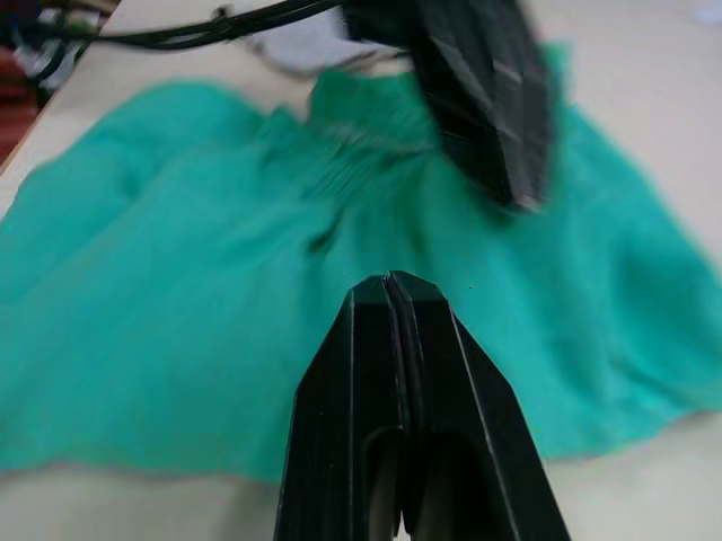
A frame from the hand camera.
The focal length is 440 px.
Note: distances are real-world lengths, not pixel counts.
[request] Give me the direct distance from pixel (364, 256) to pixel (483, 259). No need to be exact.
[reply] 3 cm
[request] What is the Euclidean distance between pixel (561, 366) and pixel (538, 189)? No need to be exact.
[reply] 5 cm
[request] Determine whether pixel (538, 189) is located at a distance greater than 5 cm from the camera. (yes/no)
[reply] yes
